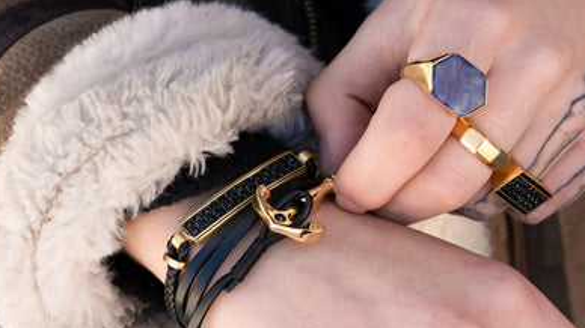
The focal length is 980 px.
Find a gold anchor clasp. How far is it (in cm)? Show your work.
Position in the image: (290, 214)
Edges: (255, 211), (324, 226)
Apparent span = sqrt((324 - 255)^2 + (226 - 211)^2) = 71 px
True span: about 2.6 cm
Distance from the camera = focal length * true span / apparent span = 980 * 2.6 / 71 = 35.9 cm
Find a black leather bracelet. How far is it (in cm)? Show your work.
Position in the image: (210, 262)
Edges: (178, 321), (311, 181)
Apparent span = sqrt((311 - 178)^2 + (321 - 181)^2) = 193 px
True span: about 7.2 cm
Distance from the camera = focal length * true span / apparent span = 980 * 7.2 / 193 = 36.6 cm
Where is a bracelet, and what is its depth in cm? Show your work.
Position in the image: (232, 233)
Edges: (169, 313), (312, 155)
Apparent span = sqrt((312 - 169)^2 + (313 - 155)^2) = 213 px
True span: about 8.0 cm
Distance from the camera = focal length * true span / apparent span = 980 * 8.0 / 213 = 36.8 cm
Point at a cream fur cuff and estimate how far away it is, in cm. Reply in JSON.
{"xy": [121, 172], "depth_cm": 37.0}
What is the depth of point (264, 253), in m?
0.367
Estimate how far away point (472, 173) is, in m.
0.363
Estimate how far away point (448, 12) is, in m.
0.353
